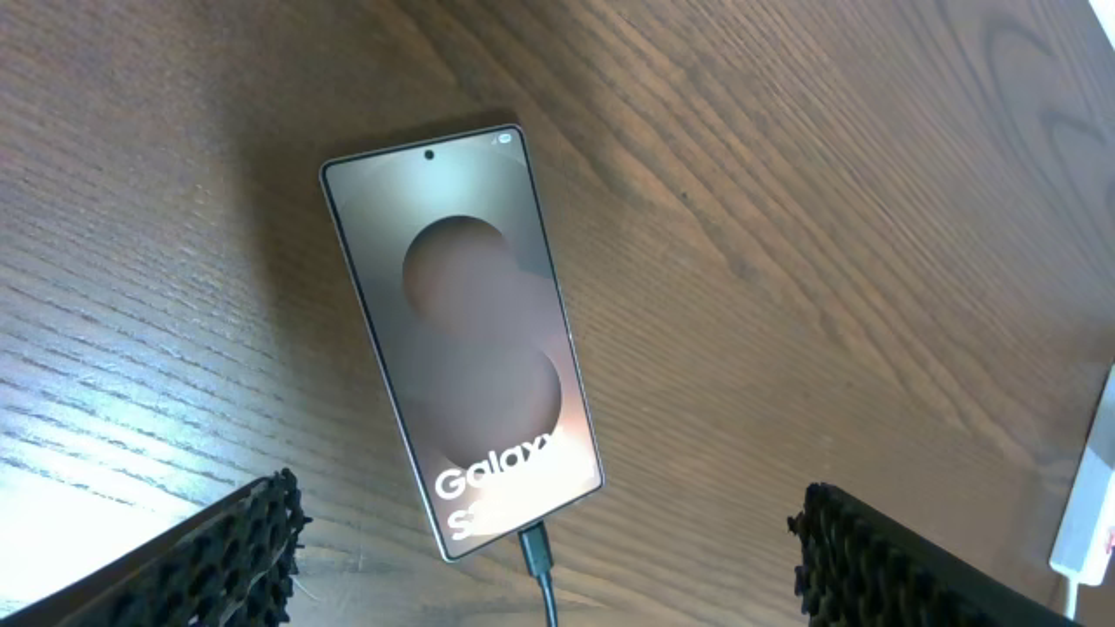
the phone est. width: 7.6 centimeters
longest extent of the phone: 15.9 centimeters
